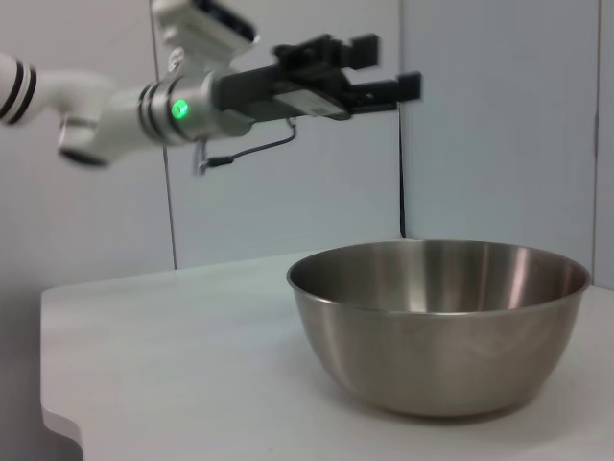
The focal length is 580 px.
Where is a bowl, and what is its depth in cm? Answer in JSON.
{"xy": [446, 328], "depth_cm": 35.4}
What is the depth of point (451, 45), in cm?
86.5
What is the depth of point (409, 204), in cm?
101.3
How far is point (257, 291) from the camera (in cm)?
73.6
